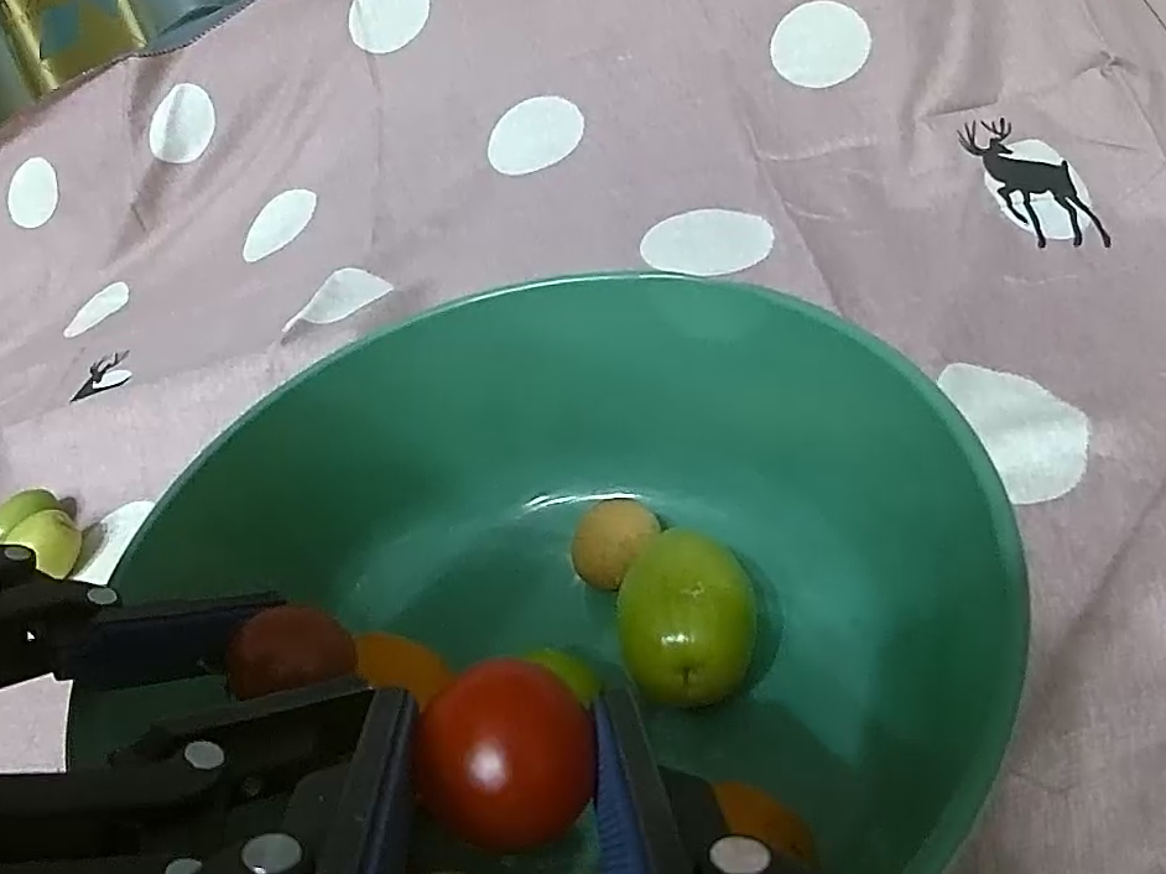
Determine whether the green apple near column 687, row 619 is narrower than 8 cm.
Yes
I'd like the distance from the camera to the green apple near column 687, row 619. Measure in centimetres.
17.8 cm or so.
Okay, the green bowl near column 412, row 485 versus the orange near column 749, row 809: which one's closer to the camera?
I'd say the orange.
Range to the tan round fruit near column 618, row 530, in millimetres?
Looks like 219 mm.
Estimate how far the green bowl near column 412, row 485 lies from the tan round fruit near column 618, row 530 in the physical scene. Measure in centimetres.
Best guess: 7.0 cm.
